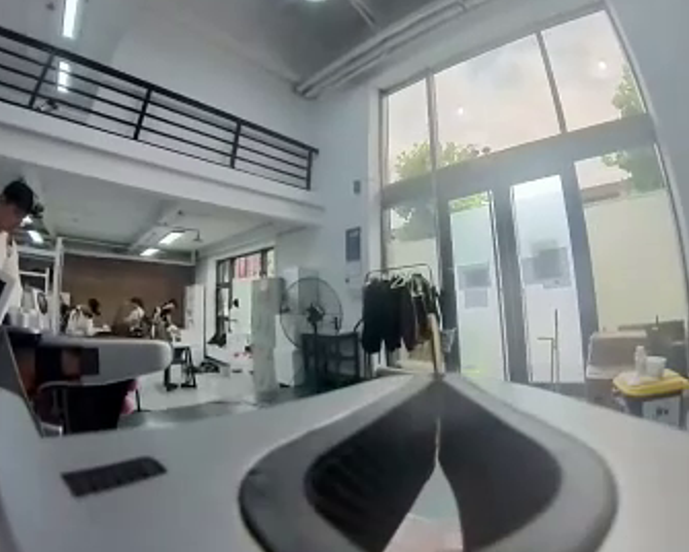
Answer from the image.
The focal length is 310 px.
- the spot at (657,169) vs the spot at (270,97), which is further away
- The spot at (270,97).
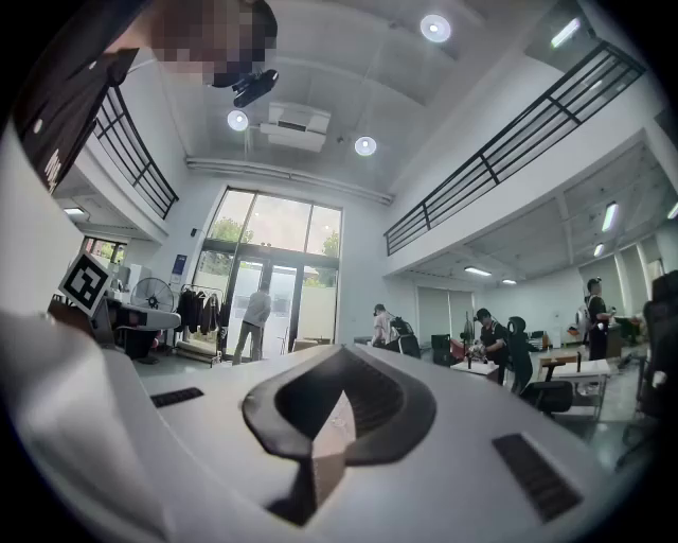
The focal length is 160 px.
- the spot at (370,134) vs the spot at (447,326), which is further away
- The spot at (447,326).
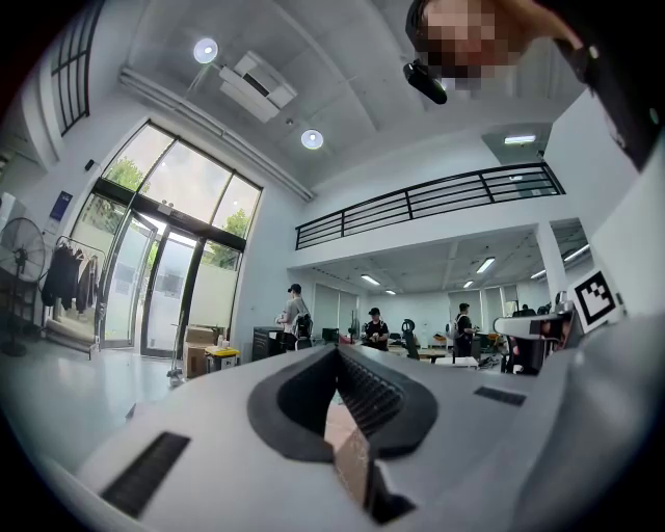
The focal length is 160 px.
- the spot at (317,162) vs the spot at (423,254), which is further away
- The spot at (317,162).
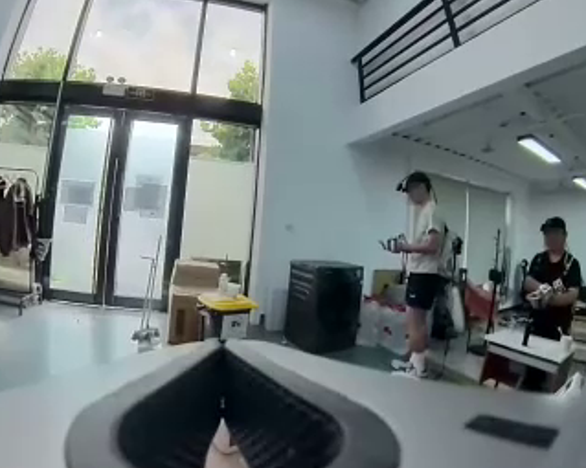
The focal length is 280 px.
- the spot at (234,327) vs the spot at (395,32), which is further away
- The spot at (395,32).
